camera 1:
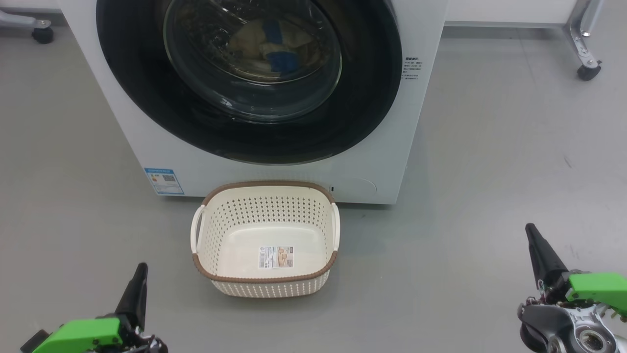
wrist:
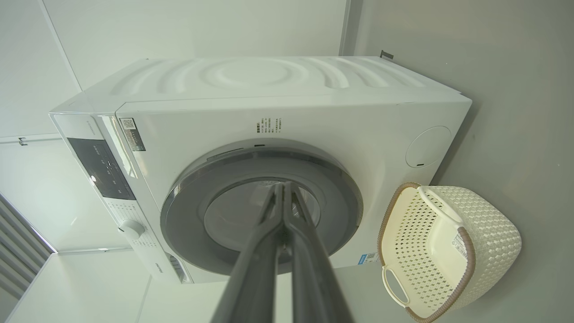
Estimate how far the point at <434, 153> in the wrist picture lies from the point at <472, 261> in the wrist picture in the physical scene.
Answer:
20.3 centimetres
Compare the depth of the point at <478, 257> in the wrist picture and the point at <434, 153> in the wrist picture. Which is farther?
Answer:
The point at <434, 153> in the wrist picture
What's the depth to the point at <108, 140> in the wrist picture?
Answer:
34.1 centimetres
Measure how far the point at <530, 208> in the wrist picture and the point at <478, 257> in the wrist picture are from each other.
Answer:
11.1 centimetres
